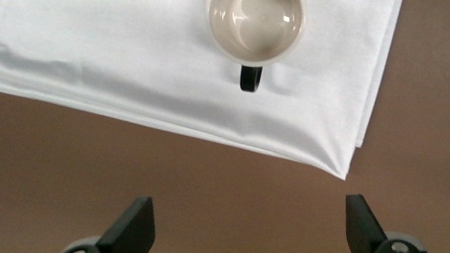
Q1. By how much should the gripper move forward to bring its tips level with the cup at pixel <256, 4>? Report lengths in centimeters. Reply in plain English.
A1. Looks like 24 cm.

Q2. I'm the arm. In my wrist camera, how far is the cup at pixel <256, 4> above or below where I'm pointing? Report lengths in centimeters. Reply in plain English.
A2. It's 12 cm up.

